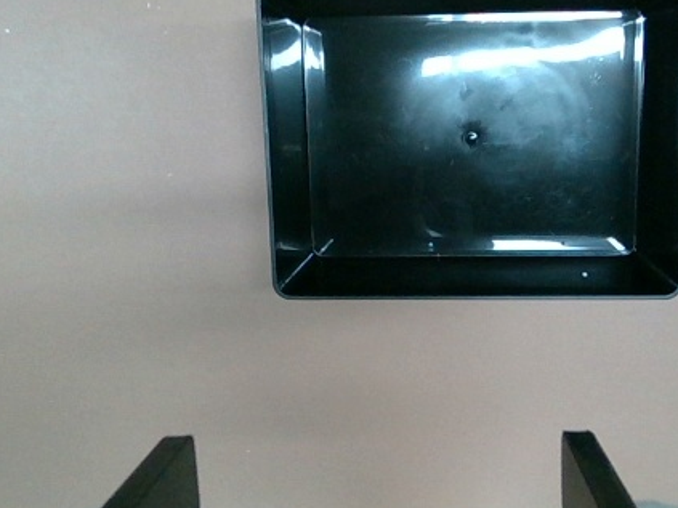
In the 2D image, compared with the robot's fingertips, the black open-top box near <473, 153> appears higher.
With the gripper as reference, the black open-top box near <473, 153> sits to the right.
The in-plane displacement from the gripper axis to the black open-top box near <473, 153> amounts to 6.3 cm right and 7.2 cm up.
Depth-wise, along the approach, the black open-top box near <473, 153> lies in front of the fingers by 41.1 cm.
